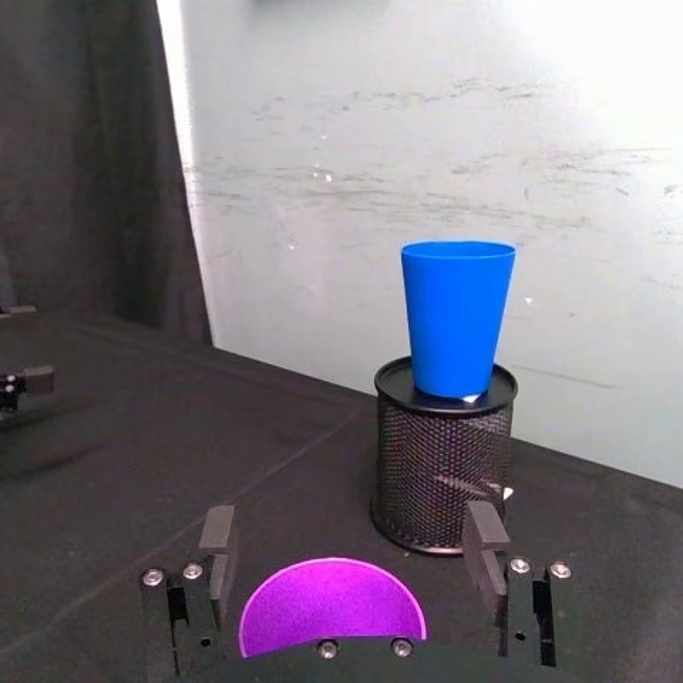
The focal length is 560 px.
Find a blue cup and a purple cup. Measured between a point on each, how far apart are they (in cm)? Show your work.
Blue cup: pixel (457, 281), depth ≈ 29.0 cm
Purple cup: pixel (312, 601), depth ≈ 22.3 cm
Gap in the image plane ≈ 15.5 cm
Depth gap = 29.0 - 22.3 = 6.7 cm
Total distance = sqrt(gap in the image plane^2 + depth gap^2) = sqrt(15.5^2 + 6.7^2) = 16.9 cm
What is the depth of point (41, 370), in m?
0.38
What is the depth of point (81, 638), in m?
0.28
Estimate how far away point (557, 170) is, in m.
0.63
